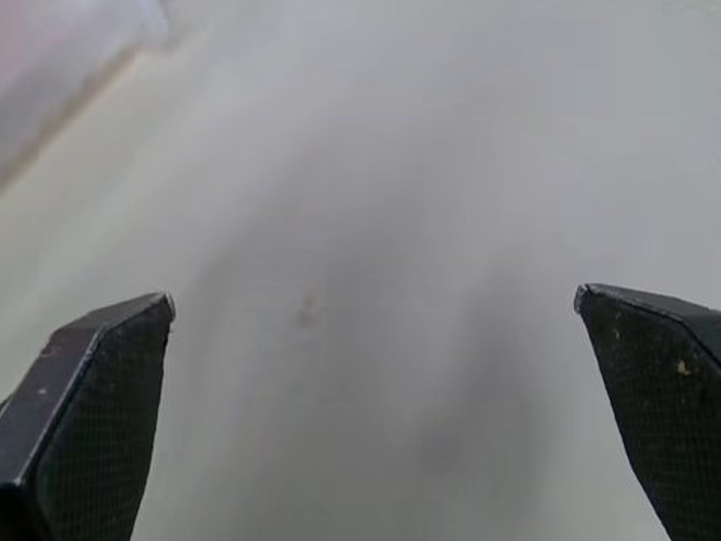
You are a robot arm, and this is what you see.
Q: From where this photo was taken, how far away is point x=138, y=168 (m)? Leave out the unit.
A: 0.171
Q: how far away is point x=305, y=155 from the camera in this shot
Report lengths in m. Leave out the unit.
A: 0.178
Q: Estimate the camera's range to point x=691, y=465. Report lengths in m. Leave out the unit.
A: 0.075
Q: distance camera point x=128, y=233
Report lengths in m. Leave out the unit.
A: 0.160
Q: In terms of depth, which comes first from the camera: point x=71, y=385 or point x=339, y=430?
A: point x=71, y=385
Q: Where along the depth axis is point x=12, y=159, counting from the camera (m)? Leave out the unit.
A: 0.169
